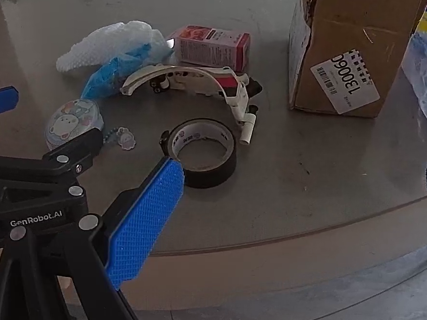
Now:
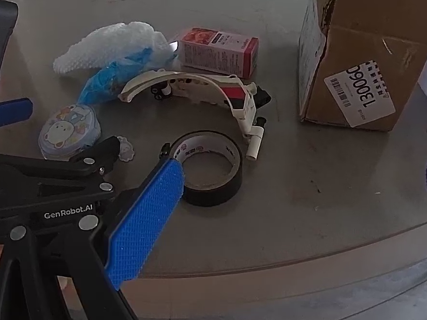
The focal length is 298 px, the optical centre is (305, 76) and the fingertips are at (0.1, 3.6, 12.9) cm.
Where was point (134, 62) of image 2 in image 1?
[134, 58]
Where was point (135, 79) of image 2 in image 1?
[135, 73]
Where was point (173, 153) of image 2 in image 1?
[171, 140]
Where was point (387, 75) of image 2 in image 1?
[369, 63]
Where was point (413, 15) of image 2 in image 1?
[391, 6]
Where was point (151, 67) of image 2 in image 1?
[149, 62]
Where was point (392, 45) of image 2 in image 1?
[372, 34]
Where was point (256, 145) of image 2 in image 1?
[248, 130]
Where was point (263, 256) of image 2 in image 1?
[256, 234]
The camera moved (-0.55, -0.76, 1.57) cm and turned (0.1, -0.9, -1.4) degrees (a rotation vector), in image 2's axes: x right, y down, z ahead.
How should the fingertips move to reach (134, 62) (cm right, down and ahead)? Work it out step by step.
Same point in image 1: (134, 58)
Lens distortion: too large to triangulate
Depth by eye ≈ 20.4 cm
Right of the camera ≈ -13.2 cm
Down from the camera ≈ -1.1 cm
From the fingertips = (right, down, depth) - fingertips = (-13.2, -1.1, 20.4) - (0.1, 3.6, 12.9) = (-13.3, -4.7, 7.5) cm
If I closed now, would that point be between the fingertips? no
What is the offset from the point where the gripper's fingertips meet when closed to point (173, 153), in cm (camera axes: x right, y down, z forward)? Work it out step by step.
Same point in image 1: (171, 140)
Lens distortion: too large to triangulate
Depth by eye ≈ 17.0 cm
Right of the camera ≈ -8.3 cm
Down from the camera ≈ 4.8 cm
From the fingertips = (right, down, depth) - fingertips = (-8.3, 4.8, 17.0) - (0.1, 3.6, 12.9) = (-8.4, 1.2, 4.1) cm
If I closed now, would that point be between the fingertips? no
